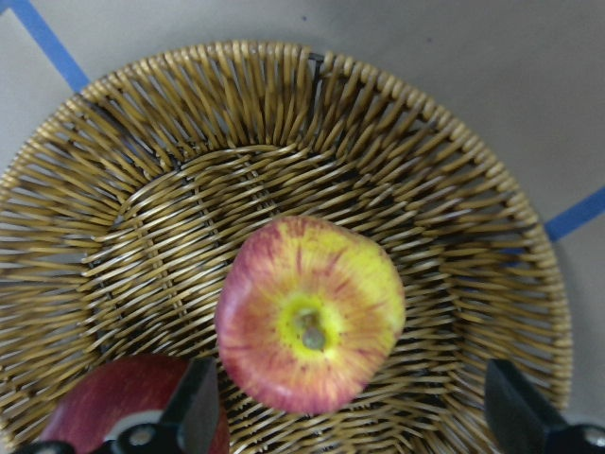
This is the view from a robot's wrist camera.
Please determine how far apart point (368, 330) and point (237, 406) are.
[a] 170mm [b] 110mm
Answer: b
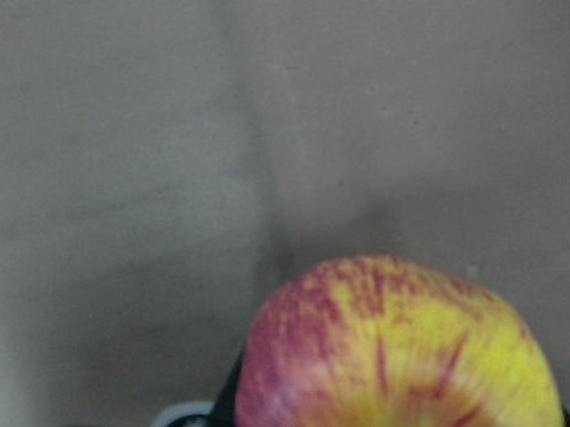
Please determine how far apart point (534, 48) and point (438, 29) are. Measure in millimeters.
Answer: 26mm.
